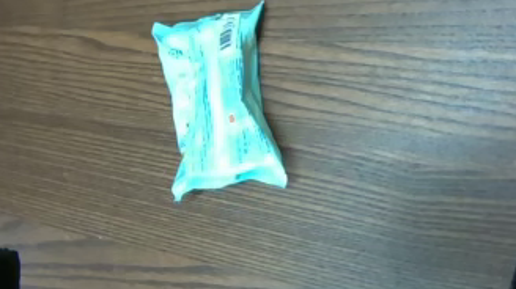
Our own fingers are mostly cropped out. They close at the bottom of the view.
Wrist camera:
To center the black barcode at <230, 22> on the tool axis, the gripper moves 2.2 centimeters to the left and 3.1 centimeters down.
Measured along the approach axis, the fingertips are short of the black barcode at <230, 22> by 26.6 centimeters.
